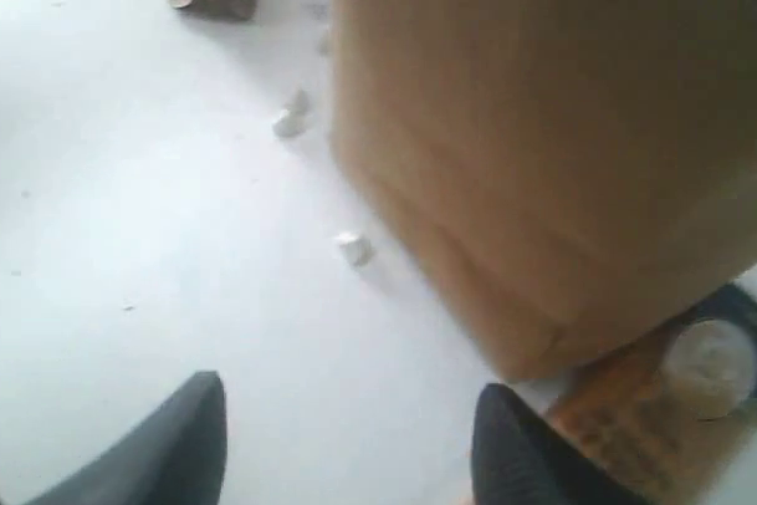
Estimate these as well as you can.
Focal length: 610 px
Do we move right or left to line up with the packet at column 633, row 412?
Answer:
Right.
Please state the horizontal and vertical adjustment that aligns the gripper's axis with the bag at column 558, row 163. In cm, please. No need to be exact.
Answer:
Right 8 cm / up 3 cm.
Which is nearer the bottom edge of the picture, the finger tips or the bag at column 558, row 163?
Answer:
The finger tips.
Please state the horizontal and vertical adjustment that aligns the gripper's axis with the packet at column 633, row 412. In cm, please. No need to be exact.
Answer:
Right 16 cm / down 13 cm.
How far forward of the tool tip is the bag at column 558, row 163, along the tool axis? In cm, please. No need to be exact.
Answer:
13 cm.
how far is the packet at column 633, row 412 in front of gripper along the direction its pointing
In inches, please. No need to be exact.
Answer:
8 in.
